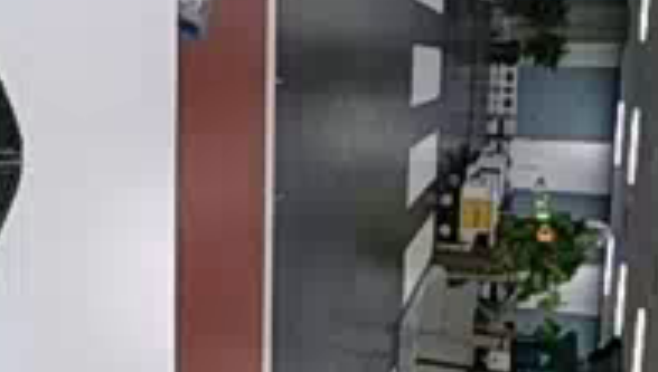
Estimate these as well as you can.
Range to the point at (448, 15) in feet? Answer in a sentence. The camera sees the point at (448, 15) at a depth of 28.7 ft.
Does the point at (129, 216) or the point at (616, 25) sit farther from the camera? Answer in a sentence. Of the point at (129, 216) and the point at (616, 25), the more distant from the viewpoint is the point at (616, 25).
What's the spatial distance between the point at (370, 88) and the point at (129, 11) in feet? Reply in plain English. Straight-line distance, the point at (370, 88) to the point at (129, 11): 15.4 ft.
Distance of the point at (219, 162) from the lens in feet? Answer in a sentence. The distance between the lens and the point at (219, 162) is 8.9 ft.
